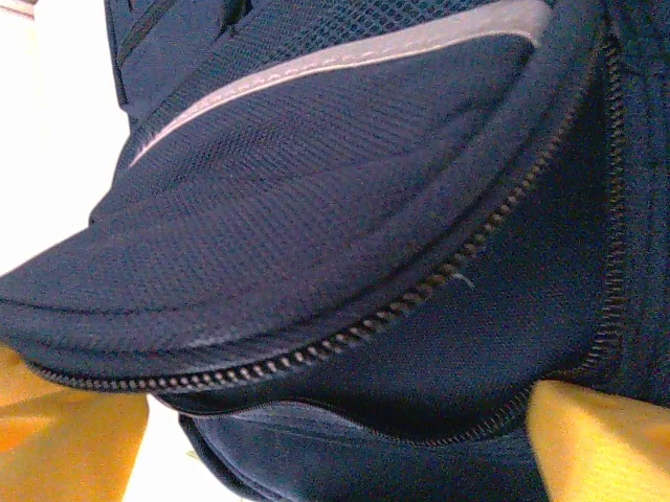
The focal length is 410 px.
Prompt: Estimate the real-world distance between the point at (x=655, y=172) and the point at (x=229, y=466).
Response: About 19.1 cm.

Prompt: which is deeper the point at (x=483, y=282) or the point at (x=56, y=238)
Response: The point at (x=56, y=238).

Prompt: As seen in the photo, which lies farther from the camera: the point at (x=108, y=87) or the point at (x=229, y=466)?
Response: The point at (x=108, y=87).

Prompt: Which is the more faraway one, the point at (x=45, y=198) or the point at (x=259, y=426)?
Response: The point at (x=45, y=198).

